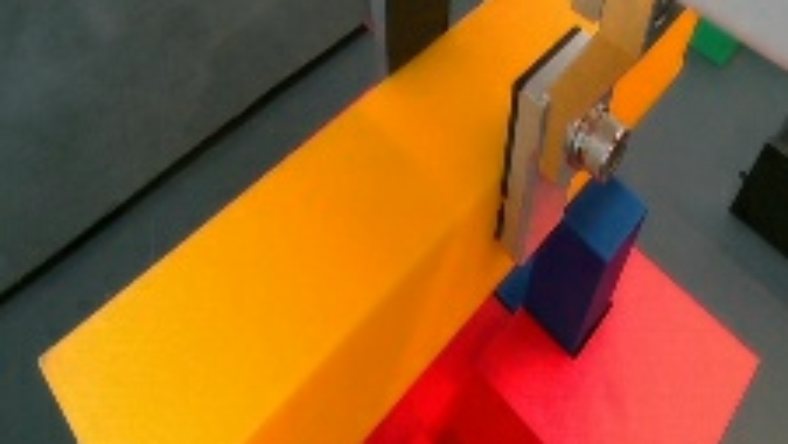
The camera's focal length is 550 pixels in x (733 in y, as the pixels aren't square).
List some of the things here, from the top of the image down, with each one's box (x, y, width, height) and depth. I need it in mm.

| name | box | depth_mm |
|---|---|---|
| green block | [690, 17, 49, 49] | 433 |
| blue block | [525, 178, 123, 179] | 225 |

